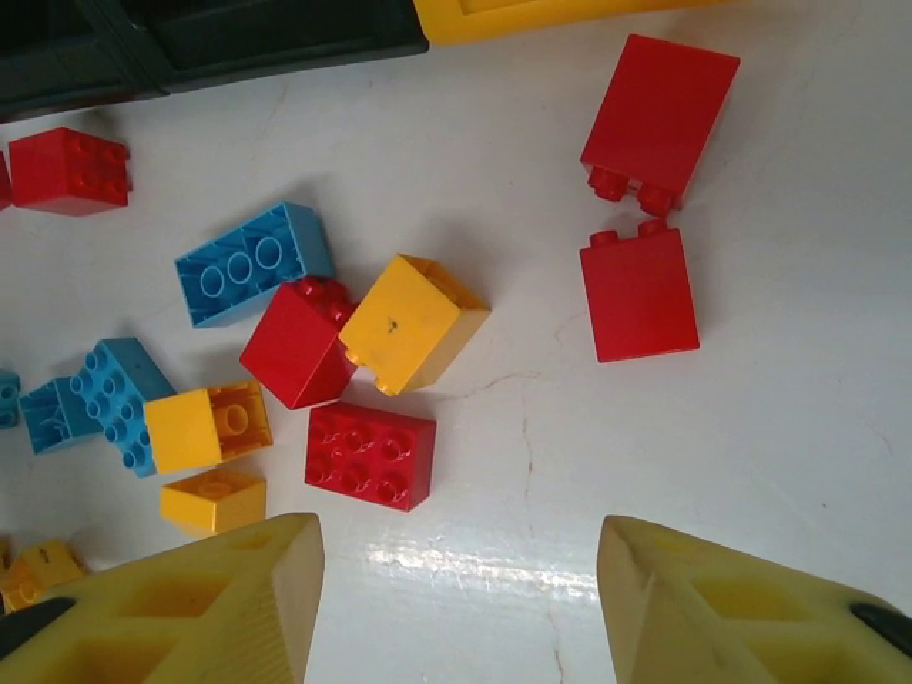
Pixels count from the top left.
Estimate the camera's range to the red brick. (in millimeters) From the lens, the red brick is about 214 millimeters away.
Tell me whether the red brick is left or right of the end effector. For alignment with the red brick, the direction of travel is left.
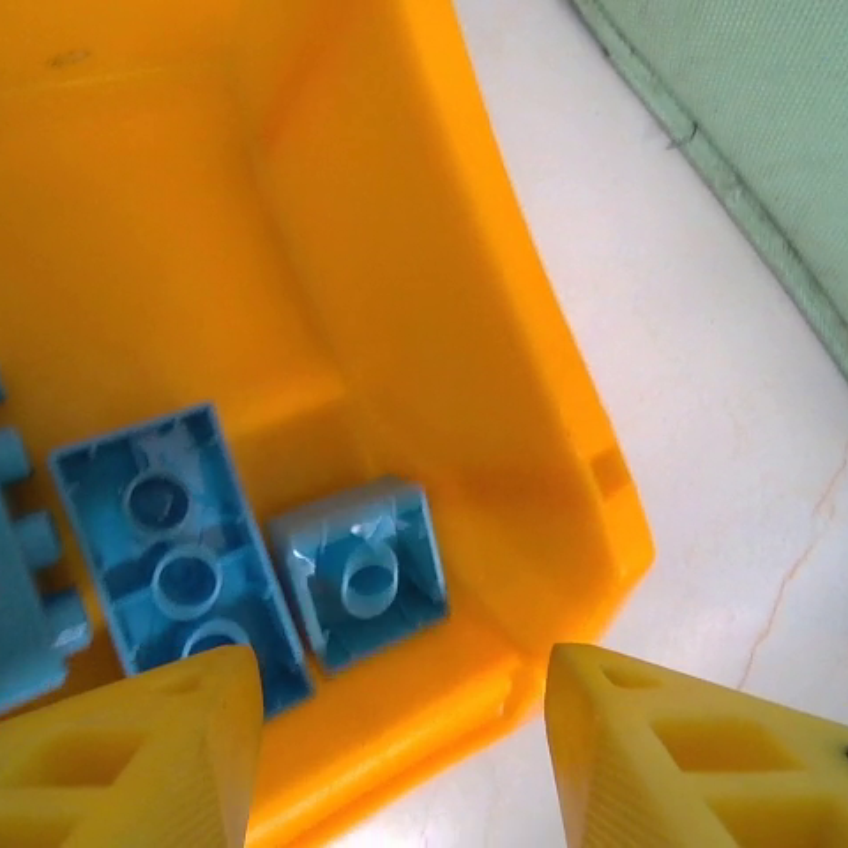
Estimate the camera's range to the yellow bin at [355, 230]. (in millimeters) From the lens, the yellow bin at [355, 230] is about 137 millimeters away.
